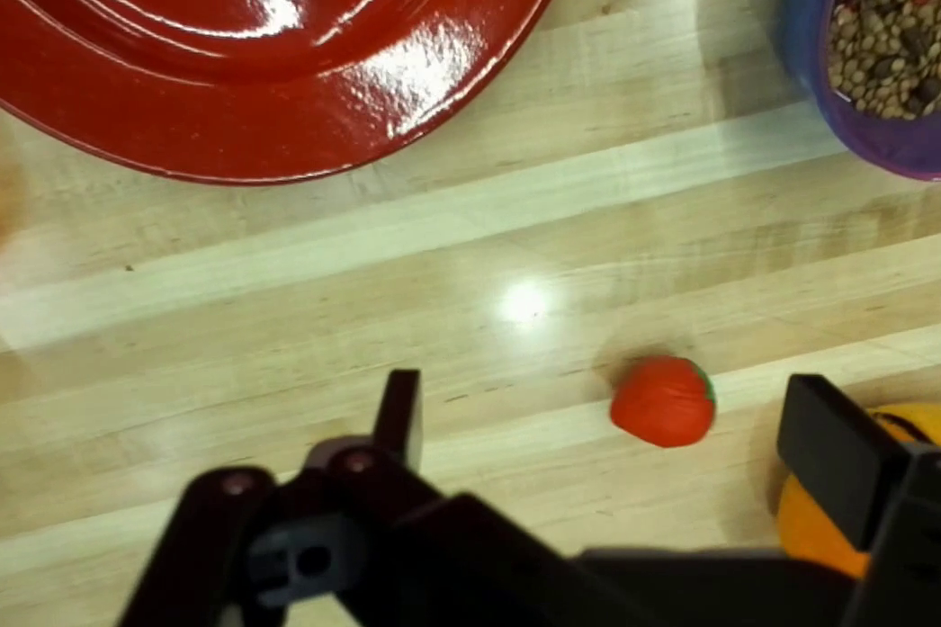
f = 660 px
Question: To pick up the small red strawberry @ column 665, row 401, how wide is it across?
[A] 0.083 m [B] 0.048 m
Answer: [B]

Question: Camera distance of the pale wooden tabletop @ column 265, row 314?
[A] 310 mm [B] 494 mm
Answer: [A]

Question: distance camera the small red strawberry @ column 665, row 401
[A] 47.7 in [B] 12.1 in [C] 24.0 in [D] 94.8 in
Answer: [B]

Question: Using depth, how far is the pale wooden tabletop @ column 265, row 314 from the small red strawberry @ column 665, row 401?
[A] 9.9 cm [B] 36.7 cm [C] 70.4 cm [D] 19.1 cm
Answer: [D]

